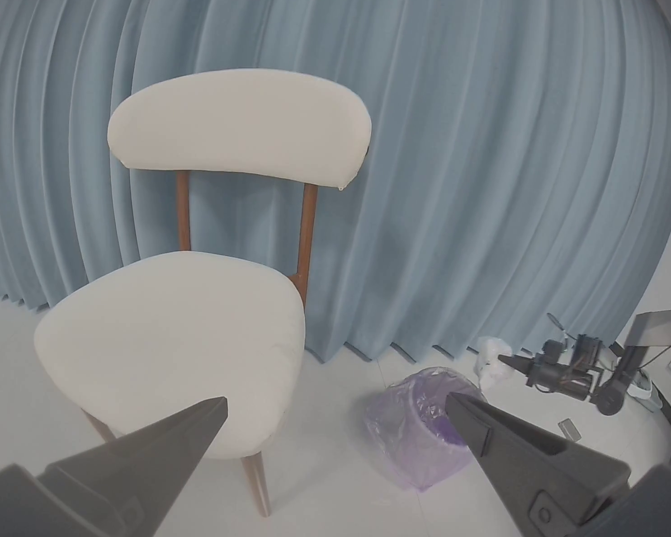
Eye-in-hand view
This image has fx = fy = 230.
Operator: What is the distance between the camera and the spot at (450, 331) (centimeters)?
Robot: 91.4 cm
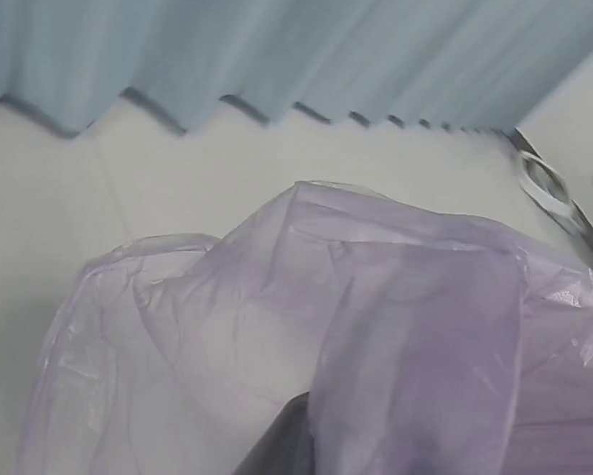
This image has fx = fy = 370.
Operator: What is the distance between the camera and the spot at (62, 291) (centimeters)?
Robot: 40.3 cm
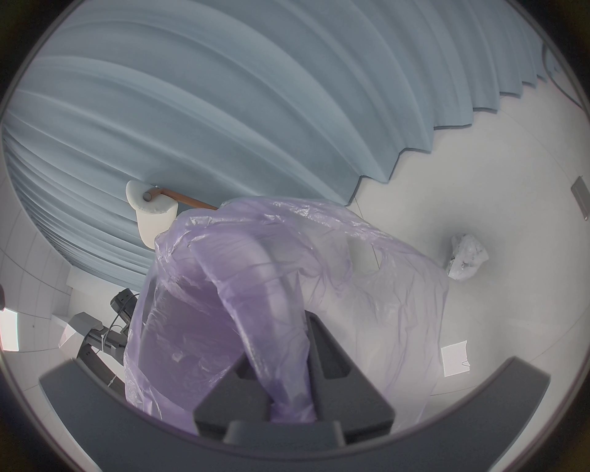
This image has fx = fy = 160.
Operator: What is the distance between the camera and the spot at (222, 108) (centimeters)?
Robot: 31.5 cm
